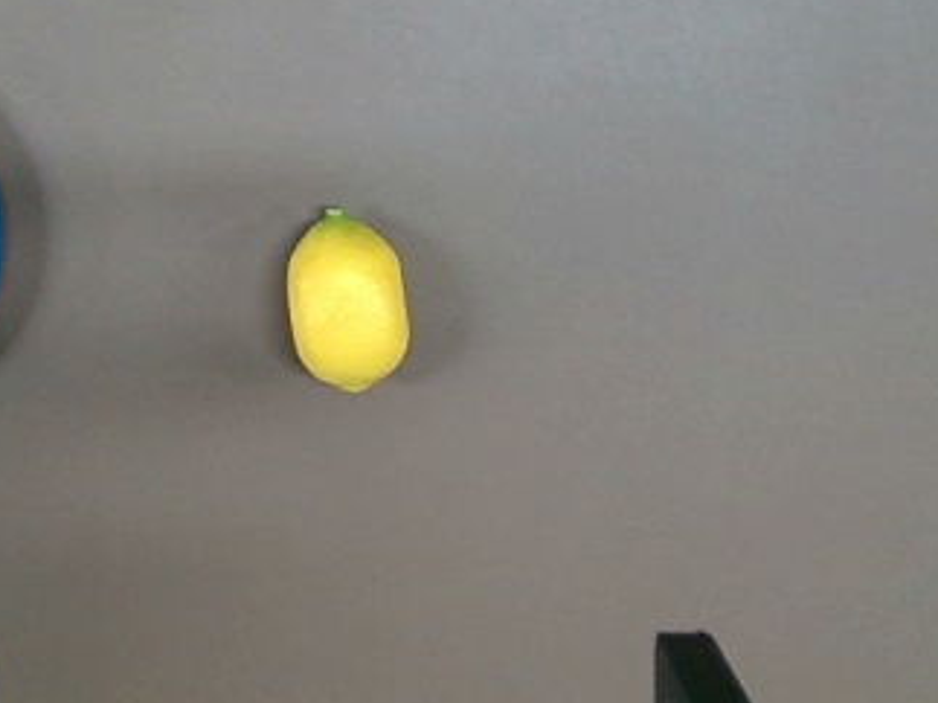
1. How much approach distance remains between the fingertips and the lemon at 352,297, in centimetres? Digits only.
38.1
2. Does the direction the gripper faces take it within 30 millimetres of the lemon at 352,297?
yes
